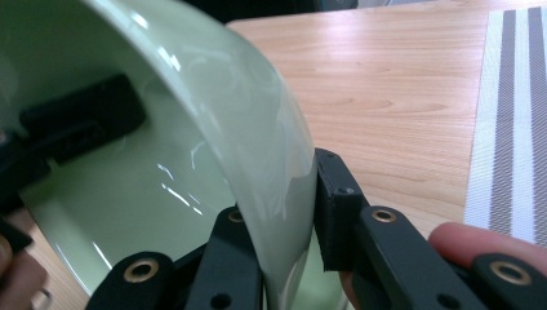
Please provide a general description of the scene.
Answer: A glossy, pale green vessel with a curved rim is seen up close, with black gripper jaws at its edge. Behind it is a light wood-grain surface with a grey and white striped mat on the right. Parts of a person's fingers are also visible near the edges of the view.
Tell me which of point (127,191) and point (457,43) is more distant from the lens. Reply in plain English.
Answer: My answer is point (457,43).
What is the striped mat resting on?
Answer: The wooden-looking tabletop.
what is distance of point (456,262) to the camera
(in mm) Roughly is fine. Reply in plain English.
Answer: 64 mm.
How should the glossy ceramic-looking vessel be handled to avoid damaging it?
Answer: Grip it gently and avoid knocks.
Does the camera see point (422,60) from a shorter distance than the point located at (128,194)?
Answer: No.
